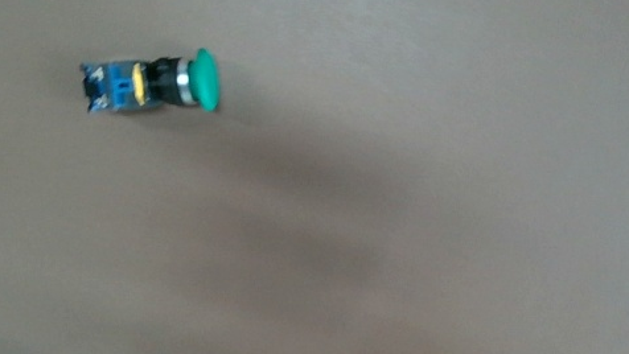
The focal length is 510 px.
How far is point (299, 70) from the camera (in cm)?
33.8
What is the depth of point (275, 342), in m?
0.405
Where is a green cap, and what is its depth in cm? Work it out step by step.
Pixel: (202, 71)
Endpoints: (200, 49), (206, 109)
Size in pixels = sqrt((206 - 200)**2 + (109 - 49)**2) = 60 px
Actual size ~ 3.6 cm
Distance from the camera = focal length * actual size / size in pixels = 510 * 3.6 / 60 = 30.6 cm
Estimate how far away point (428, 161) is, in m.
0.357
